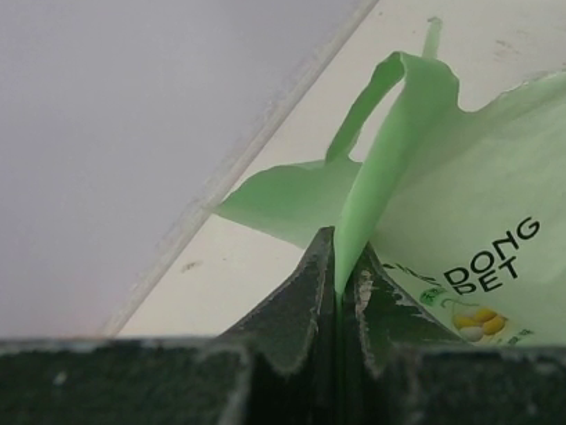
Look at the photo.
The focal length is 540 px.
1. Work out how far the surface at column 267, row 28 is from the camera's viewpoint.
That's 0.630 meters.
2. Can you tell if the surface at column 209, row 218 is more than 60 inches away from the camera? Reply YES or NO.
NO.
